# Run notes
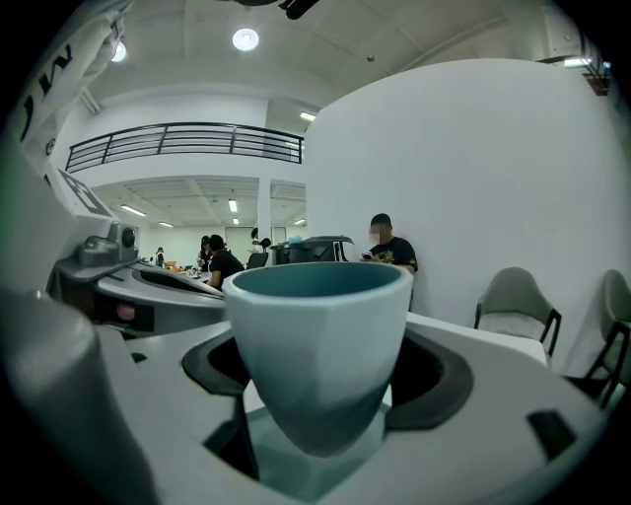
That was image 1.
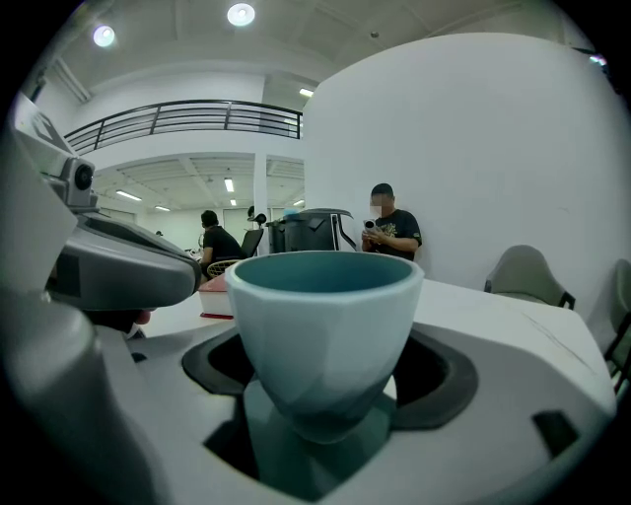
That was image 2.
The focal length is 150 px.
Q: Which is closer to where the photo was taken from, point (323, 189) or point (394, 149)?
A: Should be point (394, 149).
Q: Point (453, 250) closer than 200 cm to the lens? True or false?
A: true
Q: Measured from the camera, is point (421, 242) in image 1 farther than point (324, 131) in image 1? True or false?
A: false
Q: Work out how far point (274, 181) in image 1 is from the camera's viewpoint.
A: The camera is 281 cm from point (274, 181) in image 1.
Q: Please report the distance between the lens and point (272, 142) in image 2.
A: Depth: 245 cm.
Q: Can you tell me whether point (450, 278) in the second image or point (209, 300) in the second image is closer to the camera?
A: It's point (209, 300) in the second image.
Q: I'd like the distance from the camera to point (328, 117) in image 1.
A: The camera is 208 cm from point (328, 117) in image 1.
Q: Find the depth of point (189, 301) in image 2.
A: About 27 cm.
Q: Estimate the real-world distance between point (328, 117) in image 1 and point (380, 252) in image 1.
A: Around 247 cm, point to point.
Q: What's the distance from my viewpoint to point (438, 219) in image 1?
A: Somewhere near 94 cm.
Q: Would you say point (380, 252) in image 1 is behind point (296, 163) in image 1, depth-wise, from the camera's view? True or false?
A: false
